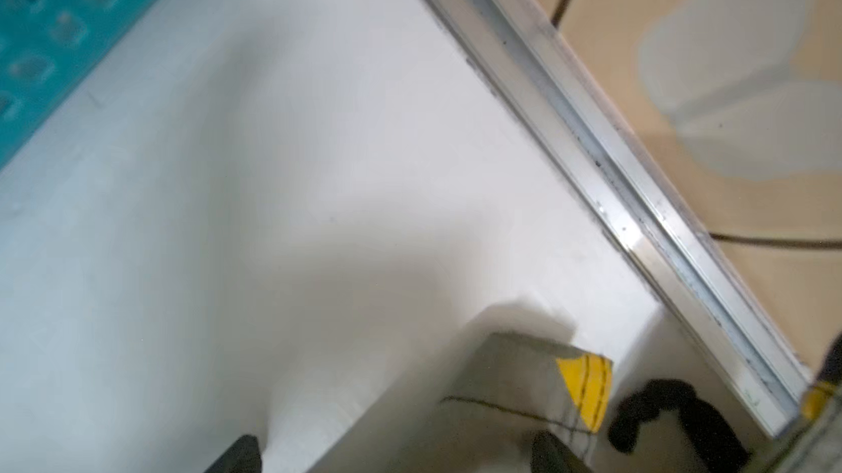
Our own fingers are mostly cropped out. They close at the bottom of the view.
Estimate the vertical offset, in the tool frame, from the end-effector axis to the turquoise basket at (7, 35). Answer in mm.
95 millimeters up.
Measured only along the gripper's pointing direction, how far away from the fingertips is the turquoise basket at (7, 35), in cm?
2.4 centimeters.
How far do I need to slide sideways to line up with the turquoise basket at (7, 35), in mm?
80 millimeters left.
